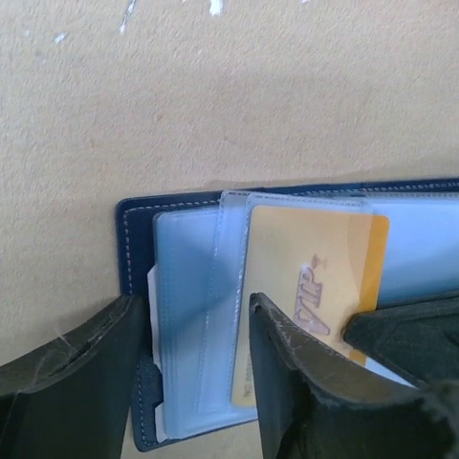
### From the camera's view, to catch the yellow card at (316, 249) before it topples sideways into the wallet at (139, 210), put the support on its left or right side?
left

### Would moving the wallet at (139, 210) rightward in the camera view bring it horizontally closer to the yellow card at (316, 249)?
yes

